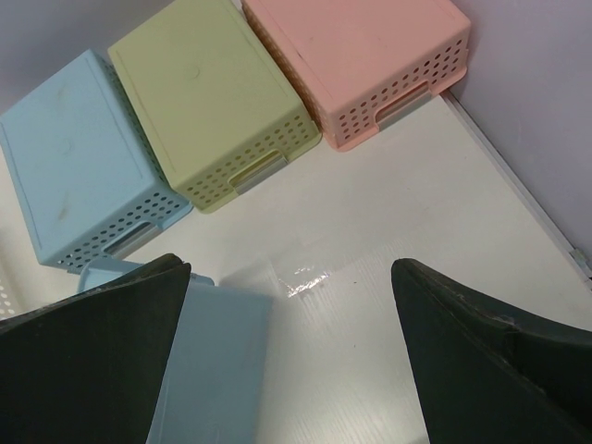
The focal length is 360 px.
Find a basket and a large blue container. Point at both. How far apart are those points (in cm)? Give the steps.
Basket: at (225, 120), depth ≈ 44.8 cm
Large blue container: at (95, 194), depth ≈ 46.4 cm
Gap in the image plane ≈ 19.3 cm
Depth gap = 46.4 − 44.8 = 1.6 cm
Straight-line distance = √(gap in the image plane² + depth gap²) = √(19.3² + 1.6²) = 19.4 cm
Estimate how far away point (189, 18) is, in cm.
50.3
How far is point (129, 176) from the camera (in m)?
0.460
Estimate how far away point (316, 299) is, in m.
0.452
